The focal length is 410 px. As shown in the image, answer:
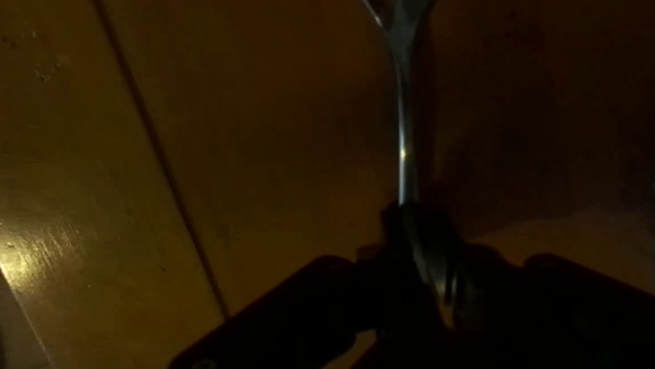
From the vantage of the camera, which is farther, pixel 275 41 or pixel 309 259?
pixel 309 259

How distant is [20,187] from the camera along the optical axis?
0.163 metres

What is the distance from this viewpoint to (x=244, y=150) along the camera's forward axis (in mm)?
162

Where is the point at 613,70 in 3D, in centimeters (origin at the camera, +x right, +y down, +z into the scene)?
(11.1, -4.4, 15.7)

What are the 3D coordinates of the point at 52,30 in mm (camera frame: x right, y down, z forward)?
(-96, -54, 149)

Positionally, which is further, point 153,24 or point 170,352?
point 170,352

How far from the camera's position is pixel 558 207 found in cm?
17.0

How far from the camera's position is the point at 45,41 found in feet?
0.491

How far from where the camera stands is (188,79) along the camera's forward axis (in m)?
0.154

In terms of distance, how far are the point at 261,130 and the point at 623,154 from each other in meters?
0.147

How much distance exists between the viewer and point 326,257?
0.404 ft

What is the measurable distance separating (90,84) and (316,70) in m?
0.083

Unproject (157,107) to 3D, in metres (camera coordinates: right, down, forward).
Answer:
(-0.063, -0.029, 0.157)

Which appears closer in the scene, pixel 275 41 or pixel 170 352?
pixel 275 41

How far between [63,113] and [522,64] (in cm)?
17.3

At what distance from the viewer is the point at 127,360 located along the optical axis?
184mm

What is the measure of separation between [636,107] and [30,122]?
0.233 m

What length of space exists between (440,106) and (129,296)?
0.150 meters

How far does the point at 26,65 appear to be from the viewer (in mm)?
152

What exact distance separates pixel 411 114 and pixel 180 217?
100 mm

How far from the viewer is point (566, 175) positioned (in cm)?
16.7
